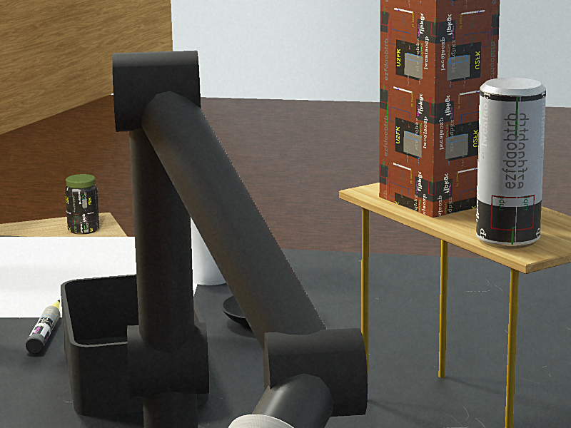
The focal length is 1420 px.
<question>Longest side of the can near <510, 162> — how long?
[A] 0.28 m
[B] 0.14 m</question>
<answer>B</answer>
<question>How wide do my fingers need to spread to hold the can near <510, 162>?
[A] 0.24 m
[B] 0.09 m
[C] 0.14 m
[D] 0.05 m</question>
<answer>D</answer>
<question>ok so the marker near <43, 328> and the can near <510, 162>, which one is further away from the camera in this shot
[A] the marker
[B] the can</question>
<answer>A</answer>
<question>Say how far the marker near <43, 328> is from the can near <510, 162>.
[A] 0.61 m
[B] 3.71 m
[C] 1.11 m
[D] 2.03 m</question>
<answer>A</answer>
